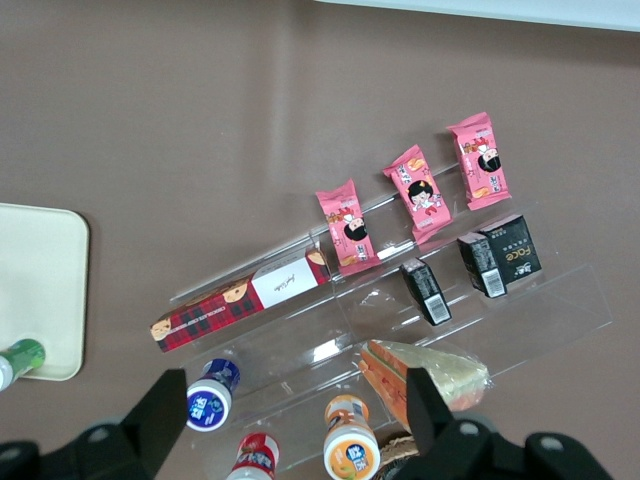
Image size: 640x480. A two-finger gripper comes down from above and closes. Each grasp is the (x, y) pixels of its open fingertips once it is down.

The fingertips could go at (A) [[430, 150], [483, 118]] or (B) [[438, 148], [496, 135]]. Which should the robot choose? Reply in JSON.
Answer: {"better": "B", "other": "off_balance"}

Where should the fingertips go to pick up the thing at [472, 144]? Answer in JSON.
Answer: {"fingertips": [[442, 172], [503, 158]]}

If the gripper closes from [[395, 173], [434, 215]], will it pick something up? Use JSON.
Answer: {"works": false, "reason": "too_narrow"}

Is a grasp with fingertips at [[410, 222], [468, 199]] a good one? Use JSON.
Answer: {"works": false, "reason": "blocked"}

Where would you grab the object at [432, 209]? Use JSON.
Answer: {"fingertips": [[396, 218], [434, 169]]}

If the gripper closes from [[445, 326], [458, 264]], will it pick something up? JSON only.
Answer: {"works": false, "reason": "slips"}

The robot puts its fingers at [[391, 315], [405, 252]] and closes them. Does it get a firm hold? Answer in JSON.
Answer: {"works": false, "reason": "slips"}

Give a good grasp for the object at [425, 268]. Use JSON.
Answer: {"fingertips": [[404, 299], [442, 281]]}

